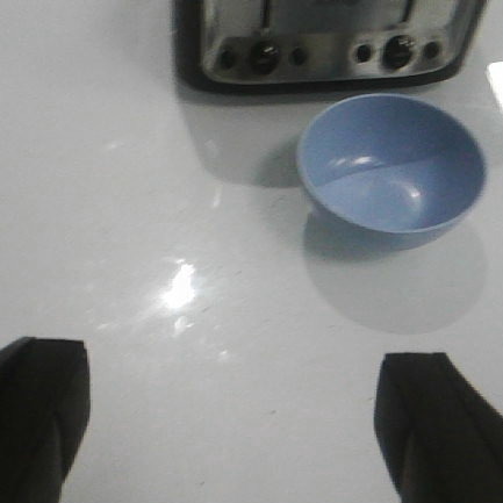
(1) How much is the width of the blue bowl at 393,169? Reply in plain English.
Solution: To fit around the blue bowl at 393,169, the fingers should spread 130 mm.
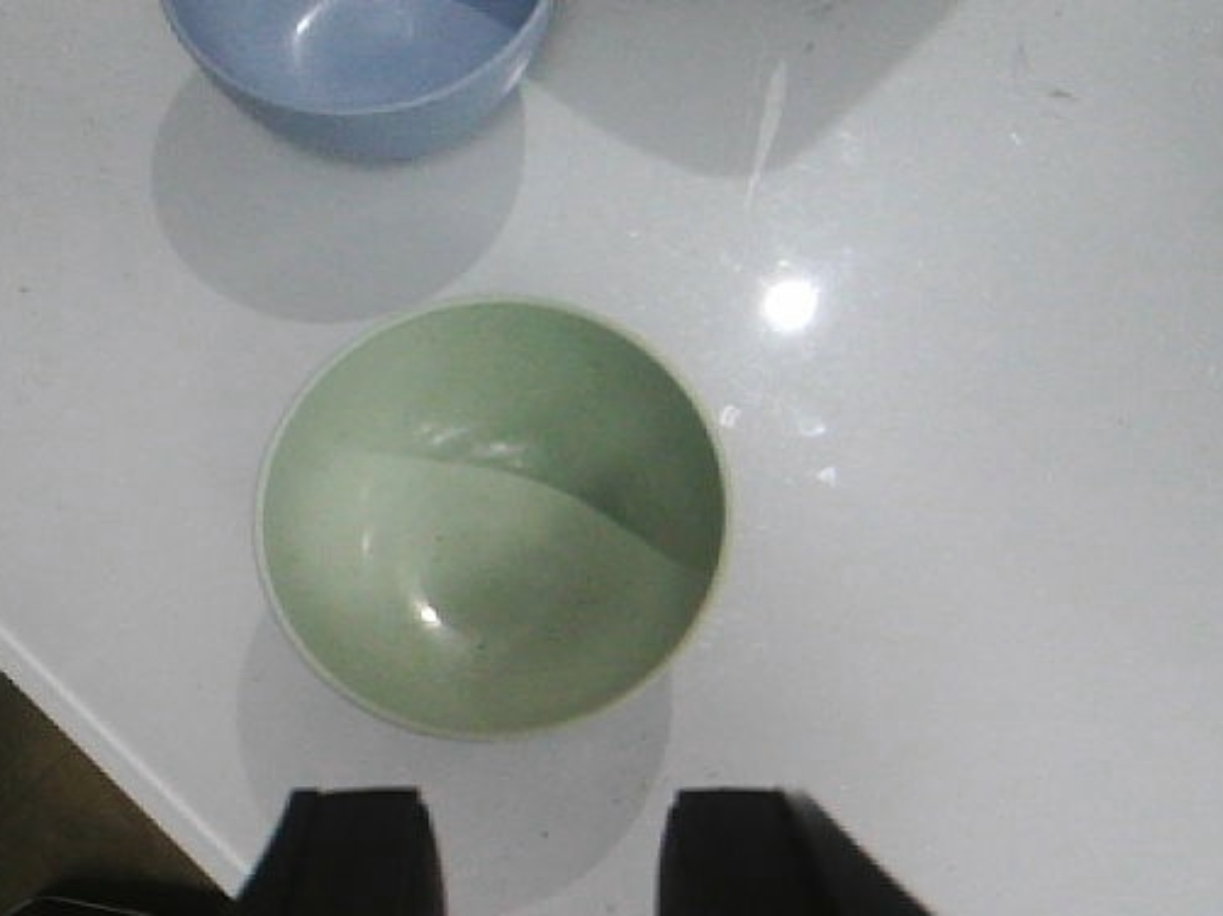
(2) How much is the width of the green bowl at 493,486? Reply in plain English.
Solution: To fit around the green bowl at 493,486, the fingers should spread 129 mm.
